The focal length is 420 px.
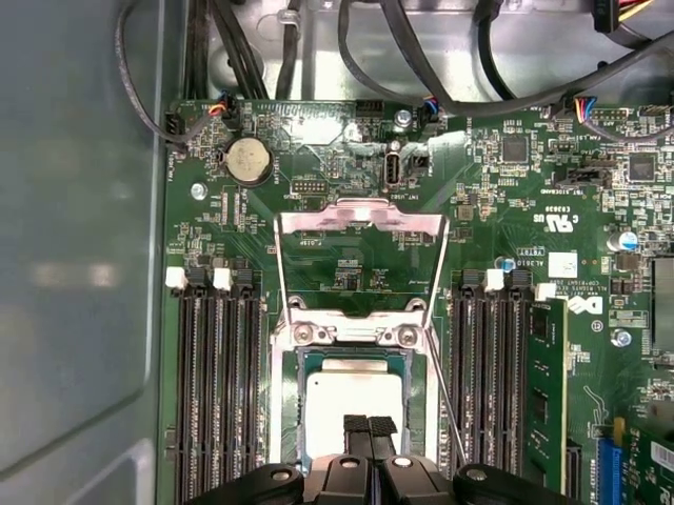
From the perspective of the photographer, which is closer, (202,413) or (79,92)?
(79,92)

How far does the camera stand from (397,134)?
0.193m

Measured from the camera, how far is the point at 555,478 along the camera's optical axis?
0.158 metres

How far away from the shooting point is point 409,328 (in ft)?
0.605

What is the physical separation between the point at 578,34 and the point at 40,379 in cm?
26.9

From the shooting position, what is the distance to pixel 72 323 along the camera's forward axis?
0.135 m

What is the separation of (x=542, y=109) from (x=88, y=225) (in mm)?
197

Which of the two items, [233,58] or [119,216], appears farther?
[233,58]

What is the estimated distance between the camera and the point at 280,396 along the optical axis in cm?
19.0

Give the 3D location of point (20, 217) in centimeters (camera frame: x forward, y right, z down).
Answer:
(11.2, -8.6, -1.1)

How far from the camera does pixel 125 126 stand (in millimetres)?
165

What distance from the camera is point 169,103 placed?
0.198 meters

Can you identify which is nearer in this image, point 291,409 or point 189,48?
point 291,409

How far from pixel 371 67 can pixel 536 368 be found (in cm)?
16.1

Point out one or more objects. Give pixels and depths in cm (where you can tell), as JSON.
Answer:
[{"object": "cpu cover", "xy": [358, 220]}, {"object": "green motherboard", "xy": [495, 210], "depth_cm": 19.1}]

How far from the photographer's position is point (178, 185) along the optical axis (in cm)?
19.5

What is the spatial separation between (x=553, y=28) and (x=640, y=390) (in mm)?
179

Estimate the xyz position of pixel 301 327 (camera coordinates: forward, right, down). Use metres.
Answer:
(0.185, -0.016, 0.031)
